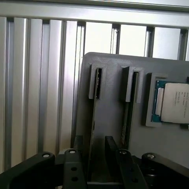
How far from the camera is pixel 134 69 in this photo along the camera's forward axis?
153mm

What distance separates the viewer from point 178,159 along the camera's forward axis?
189mm

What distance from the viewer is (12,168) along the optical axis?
82mm

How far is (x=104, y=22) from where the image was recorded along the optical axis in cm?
18.0

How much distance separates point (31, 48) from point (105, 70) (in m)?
0.090

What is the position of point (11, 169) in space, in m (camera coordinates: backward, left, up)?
(-0.081, 0.046, -0.042)

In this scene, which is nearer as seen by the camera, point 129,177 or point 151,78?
point 129,177

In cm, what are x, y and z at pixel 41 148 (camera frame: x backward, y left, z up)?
(-18.1, 6.4, -6.5)

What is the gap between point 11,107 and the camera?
176 mm

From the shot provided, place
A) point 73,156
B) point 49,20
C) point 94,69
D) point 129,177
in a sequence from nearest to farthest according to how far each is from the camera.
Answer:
point 129,177, point 73,156, point 94,69, point 49,20

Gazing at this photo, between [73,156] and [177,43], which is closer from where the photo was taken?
[73,156]

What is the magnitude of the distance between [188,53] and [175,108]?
0.070 metres

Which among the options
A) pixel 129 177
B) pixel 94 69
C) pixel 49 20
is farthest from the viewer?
pixel 49 20

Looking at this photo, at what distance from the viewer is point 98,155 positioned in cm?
17.9

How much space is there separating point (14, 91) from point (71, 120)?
0.074 meters

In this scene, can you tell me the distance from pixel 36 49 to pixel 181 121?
17.8 cm

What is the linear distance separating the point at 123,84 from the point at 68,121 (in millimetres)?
75

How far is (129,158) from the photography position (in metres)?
0.100

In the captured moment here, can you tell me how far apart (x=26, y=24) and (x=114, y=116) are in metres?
0.145

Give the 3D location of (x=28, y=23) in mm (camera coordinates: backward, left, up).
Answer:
(-172, 76, 81)

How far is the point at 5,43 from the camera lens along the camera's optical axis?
0.555ft

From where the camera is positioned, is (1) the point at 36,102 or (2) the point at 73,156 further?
(1) the point at 36,102

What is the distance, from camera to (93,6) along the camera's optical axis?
0.180m
